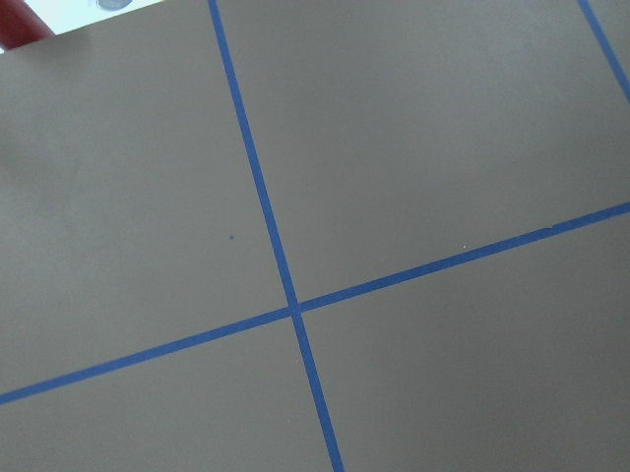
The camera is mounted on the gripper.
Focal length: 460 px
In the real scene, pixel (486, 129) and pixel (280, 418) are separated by 0.36m, point to point.
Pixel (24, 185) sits 0.50m from the camera.
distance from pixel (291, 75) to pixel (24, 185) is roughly 0.32m
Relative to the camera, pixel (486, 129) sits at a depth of 0.48m.
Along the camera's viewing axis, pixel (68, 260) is 0.48m out.
